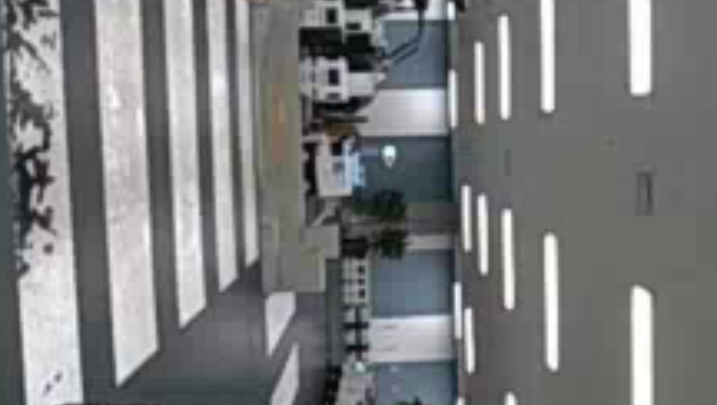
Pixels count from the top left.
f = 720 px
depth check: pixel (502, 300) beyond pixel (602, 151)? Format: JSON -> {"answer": true}
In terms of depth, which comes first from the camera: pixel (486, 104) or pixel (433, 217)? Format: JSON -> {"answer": "pixel (486, 104)"}
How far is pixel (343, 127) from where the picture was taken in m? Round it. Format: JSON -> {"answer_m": 10.4}
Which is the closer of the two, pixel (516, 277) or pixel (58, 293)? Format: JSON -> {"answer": "pixel (58, 293)"}
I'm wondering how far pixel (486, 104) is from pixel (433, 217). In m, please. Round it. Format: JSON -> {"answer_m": 5.8}
